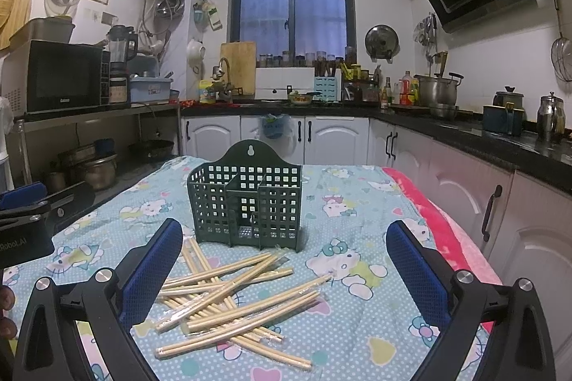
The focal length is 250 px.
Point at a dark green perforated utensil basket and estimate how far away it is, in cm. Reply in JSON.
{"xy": [244, 197], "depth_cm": 36.4}
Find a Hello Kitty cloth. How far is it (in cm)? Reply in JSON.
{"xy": [365, 338], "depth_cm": 19.8}
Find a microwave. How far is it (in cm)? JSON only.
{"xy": [75, 76], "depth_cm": 69.4}
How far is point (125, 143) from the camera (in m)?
1.477
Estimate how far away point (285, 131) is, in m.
1.571
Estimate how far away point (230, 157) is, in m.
0.427
